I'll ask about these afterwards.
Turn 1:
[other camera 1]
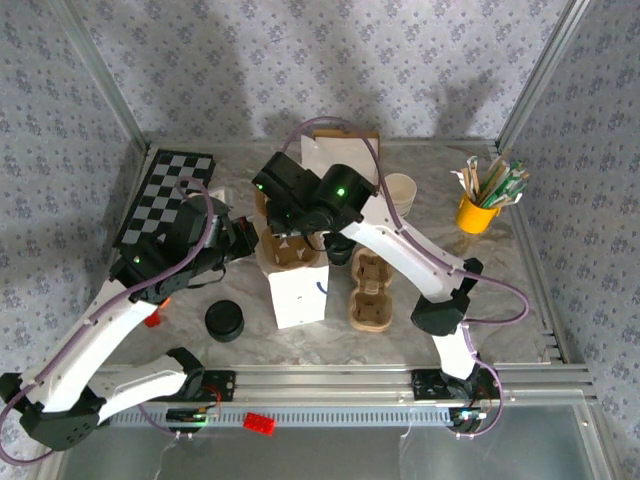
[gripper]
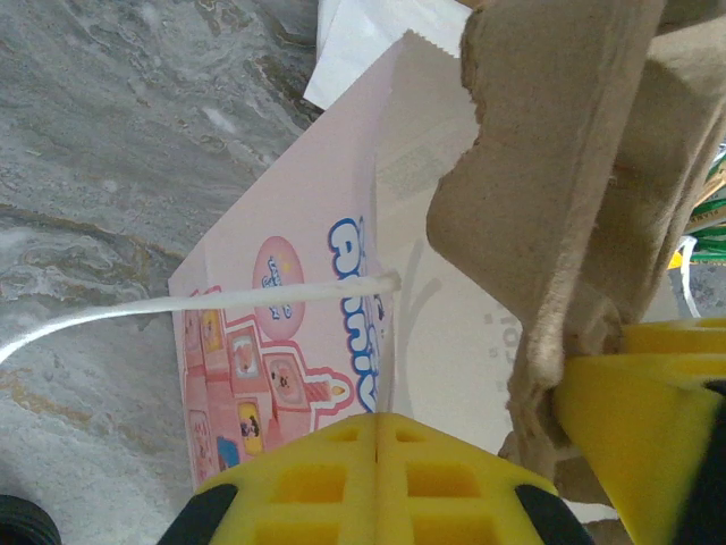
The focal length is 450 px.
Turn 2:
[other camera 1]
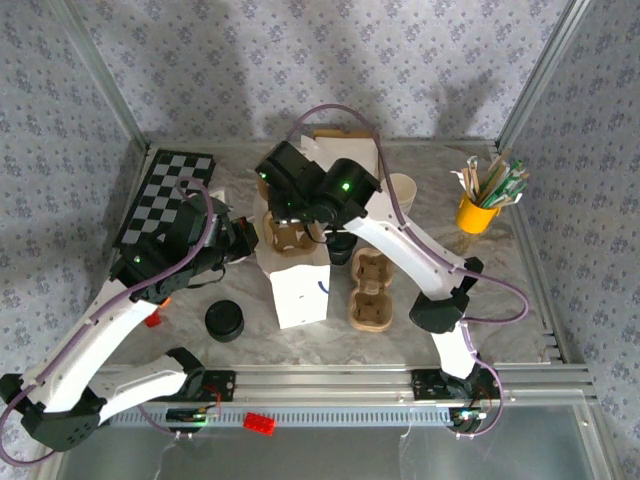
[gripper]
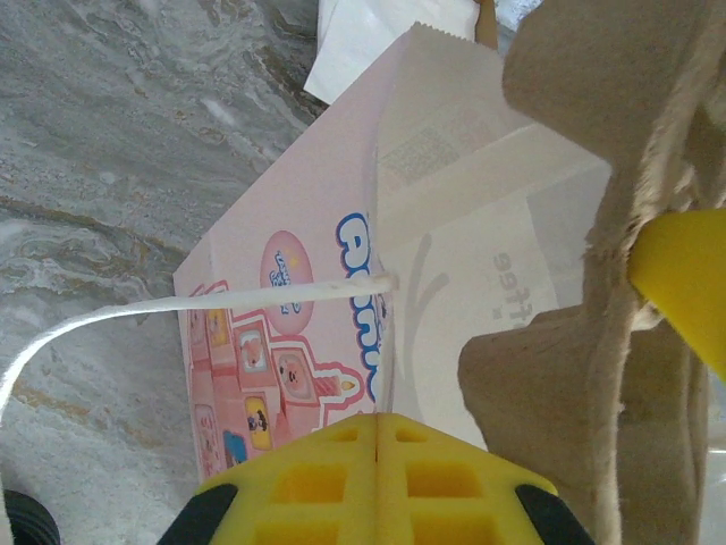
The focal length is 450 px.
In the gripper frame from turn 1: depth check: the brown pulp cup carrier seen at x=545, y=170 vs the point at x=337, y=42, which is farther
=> The point at x=337, y=42 is more distant.
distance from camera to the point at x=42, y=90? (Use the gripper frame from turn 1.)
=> Its depth is about 33.9 centimeters.
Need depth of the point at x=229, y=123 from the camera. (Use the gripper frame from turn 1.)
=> Estimated at 41.2 centimeters.
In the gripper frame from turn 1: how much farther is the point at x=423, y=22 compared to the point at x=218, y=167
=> About 15.0 centimeters further away.
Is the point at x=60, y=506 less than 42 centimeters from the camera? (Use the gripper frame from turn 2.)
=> Yes.
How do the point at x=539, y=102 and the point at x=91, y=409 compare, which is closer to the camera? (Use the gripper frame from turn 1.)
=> The point at x=539, y=102 is in front.
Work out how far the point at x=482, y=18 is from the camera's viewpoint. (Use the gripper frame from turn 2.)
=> The depth is 57.3 centimeters.
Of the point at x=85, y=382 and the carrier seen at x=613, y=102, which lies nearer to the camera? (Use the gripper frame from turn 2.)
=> It looks like the carrier seen at x=613, y=102 is nearer.
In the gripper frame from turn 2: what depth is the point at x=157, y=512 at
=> The camera is 30.9 centimeters from the point at x=157, y=512.
